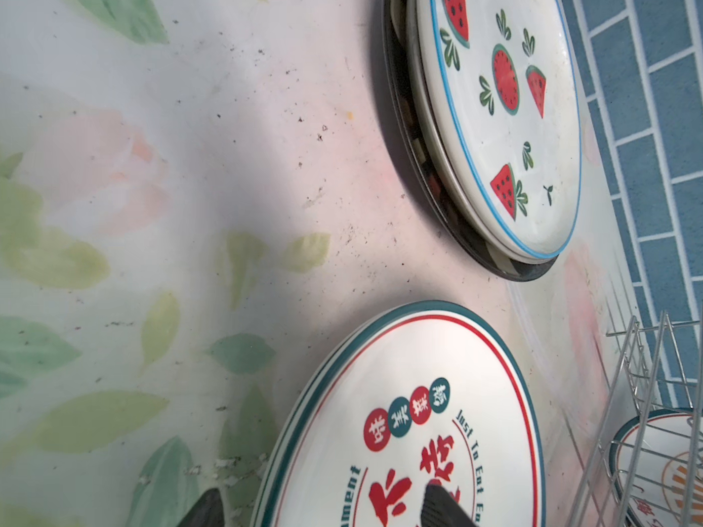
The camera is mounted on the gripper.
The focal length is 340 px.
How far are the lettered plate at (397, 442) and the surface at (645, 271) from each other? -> 0.523m.
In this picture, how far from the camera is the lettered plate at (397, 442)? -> 0.160m.
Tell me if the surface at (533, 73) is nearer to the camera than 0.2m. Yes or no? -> No.
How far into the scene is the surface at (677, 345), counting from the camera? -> 0.518m.
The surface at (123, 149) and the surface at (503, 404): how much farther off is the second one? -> 0.090m.
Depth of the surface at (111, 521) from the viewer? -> 0.094m.
